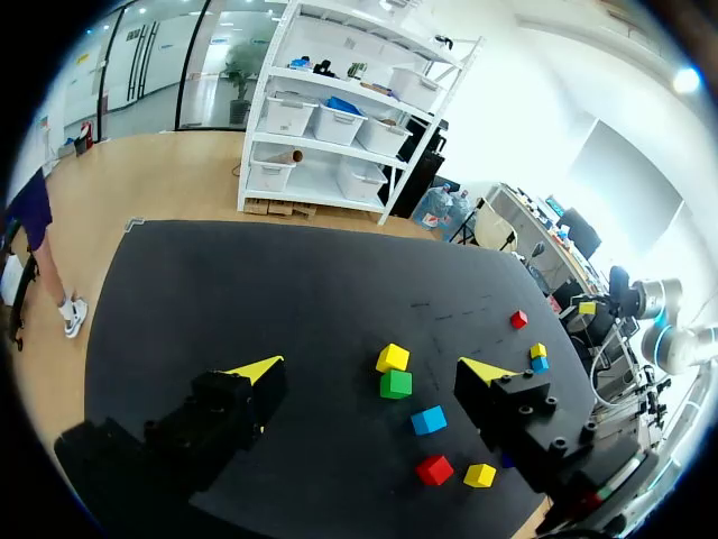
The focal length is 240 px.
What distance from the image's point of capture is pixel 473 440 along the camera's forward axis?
0.875 ft

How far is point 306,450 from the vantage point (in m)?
0.196

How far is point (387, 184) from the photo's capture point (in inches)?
74.41

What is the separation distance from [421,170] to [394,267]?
1.627m

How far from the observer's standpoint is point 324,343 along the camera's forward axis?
296mm

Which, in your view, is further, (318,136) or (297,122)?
(318,136)

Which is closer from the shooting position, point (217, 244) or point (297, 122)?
point (217, 244)

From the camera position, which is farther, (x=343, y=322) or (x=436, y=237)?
(x=436, y=237)

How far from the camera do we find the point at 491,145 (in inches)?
85.56

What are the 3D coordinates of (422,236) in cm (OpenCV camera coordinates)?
(47.8, -34.8, 210.2)

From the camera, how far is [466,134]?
2.057 metres

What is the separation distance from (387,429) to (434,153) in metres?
1.951

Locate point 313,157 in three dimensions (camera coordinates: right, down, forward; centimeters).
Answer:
(-48.4, -100.2, 181.4)

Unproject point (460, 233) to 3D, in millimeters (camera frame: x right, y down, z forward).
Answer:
(842, -385, 2061)

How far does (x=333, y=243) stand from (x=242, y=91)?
3.104m

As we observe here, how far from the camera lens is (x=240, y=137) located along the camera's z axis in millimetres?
2175

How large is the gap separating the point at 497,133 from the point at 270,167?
241.1 centimetres

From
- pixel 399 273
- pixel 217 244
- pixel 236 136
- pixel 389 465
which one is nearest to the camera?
pixel 389 465

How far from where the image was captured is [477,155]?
2.265 metres

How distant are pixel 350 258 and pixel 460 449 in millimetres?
366

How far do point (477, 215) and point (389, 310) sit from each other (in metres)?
1.677

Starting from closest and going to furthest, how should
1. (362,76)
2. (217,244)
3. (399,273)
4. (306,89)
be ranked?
(217,244) → (399,273) → (362,76) → (306,89)

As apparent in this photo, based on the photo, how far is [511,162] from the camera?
7.701ft
